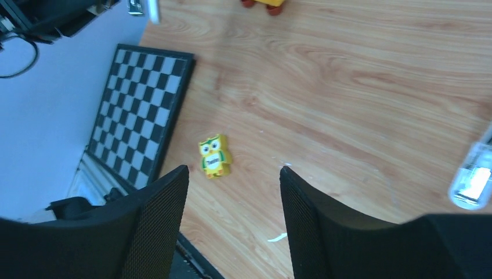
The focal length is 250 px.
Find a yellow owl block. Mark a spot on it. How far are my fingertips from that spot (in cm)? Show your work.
Where the fingertips would meet: pixel (233, 171), depth ≈ 14.9 cm
Yellow owl block: pixel (216, 155), depth ≈ 42.4 cm
Forward = object depth - fingertip depth = 42.4 - 14.9 = 27.5 cm
Right of the fingertips ≈ -4.1 cm
Down from the fingertips ≈ 1.0 cm
Total distance = sqrt(forward^2 + right^2 + down^2) = sqrt(27.5^2 + (-4.1)^2 + 1.0^2) = 27.8 cm
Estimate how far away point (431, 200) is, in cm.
26.8
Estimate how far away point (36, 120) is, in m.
0.611
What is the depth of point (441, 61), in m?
0.283
